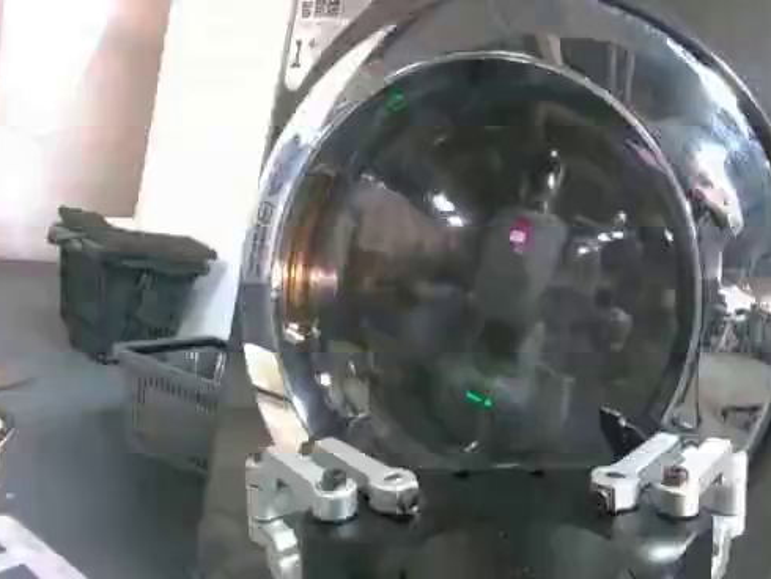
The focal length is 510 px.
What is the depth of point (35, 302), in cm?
213.4
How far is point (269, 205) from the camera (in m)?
0.537
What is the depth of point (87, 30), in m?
1.421
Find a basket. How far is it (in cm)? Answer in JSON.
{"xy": [178, 403], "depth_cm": 109.5}
